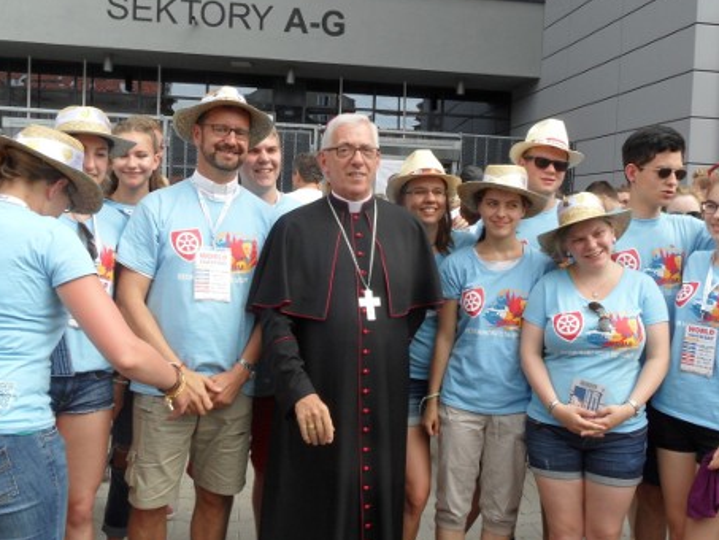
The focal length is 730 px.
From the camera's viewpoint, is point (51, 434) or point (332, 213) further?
point (332, 213)

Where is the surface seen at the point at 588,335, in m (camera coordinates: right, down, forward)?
(0.92, 0.27, 2.94)

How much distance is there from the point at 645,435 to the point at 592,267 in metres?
0.73

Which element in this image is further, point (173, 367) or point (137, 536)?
point (137, 536)

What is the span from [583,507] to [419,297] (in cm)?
111

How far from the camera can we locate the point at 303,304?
301 centimetres

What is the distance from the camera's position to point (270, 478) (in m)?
3.07

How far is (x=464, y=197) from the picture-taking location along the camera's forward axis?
338 cm

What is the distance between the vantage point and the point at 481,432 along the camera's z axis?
128 inches

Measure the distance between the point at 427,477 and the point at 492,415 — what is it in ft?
1.58

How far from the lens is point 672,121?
990cm

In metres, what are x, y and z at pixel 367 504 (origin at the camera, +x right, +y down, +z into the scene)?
(0.03, 0.97, 3.04)

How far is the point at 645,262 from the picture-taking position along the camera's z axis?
11.0 feet

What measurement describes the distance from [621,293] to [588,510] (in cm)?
91

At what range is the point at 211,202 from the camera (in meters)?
3.19

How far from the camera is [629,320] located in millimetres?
2946

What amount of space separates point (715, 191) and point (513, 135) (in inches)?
508

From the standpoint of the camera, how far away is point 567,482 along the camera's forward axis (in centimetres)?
301

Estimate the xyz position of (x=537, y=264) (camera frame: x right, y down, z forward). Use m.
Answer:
(0.79, -0.02, 3.26)

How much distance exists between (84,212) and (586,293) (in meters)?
1.96

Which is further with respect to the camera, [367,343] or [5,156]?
[367,343]
